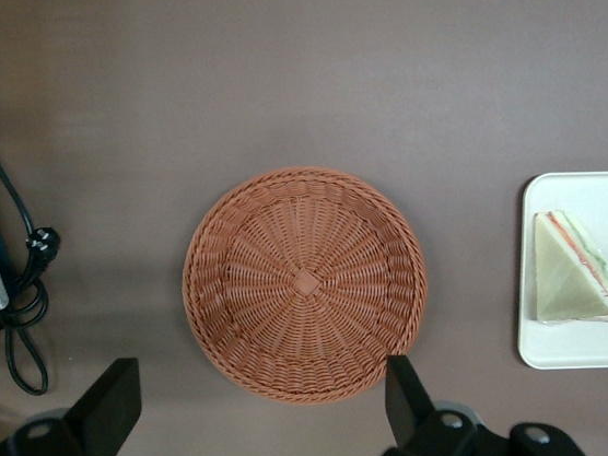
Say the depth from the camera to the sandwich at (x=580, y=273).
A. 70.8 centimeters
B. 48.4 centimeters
B
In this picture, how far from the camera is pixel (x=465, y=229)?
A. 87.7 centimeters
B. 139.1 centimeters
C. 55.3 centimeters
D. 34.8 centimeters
C
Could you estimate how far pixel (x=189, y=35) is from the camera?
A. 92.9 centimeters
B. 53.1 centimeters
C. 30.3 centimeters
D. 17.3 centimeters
B
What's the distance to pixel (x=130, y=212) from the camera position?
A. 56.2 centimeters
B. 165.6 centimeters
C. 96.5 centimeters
A
